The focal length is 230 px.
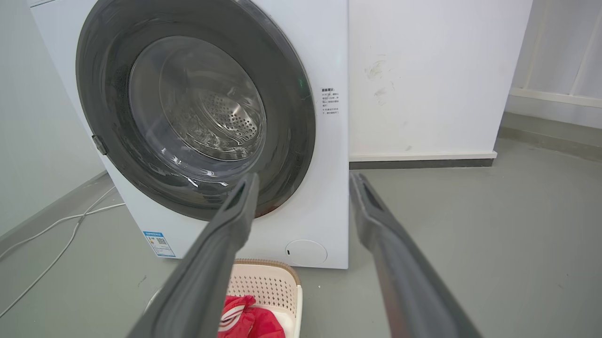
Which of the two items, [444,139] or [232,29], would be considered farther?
[444,139]

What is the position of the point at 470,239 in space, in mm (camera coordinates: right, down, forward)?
(546, 231, 726)

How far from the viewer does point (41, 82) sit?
0.995 metres

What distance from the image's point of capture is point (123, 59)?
1.430 feet

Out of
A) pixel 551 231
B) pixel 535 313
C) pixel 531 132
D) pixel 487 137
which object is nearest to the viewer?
pixel 535 313

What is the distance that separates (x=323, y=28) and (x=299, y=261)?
569mm

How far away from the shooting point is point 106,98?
472 millimetres

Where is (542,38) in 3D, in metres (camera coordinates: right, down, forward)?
(1.197, -0.627, 1.071)

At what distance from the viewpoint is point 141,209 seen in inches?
25.65

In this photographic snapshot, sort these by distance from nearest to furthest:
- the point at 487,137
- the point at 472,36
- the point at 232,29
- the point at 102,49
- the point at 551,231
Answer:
the point at 232,29 → the point at 102,49 → the point at 551,231 → the point at 472,36 → the point at 487,137

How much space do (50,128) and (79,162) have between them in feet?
0.683

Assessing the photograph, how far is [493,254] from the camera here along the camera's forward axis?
0.667 metres

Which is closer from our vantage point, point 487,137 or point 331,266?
point 331,266

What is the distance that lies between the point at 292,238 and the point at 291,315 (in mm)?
179

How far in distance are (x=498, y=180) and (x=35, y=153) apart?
2.002 metres

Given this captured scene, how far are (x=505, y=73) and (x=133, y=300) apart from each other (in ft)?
4.837

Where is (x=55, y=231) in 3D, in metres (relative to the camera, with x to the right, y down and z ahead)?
(-1.076, 0.291, 0.997)

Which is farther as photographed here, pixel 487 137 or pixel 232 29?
pixel 487 137

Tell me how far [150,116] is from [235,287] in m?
0.470

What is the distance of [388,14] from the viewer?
2.701 ft

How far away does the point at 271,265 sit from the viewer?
55.7cm

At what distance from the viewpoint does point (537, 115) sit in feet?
4.041

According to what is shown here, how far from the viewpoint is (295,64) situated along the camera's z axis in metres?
0.363
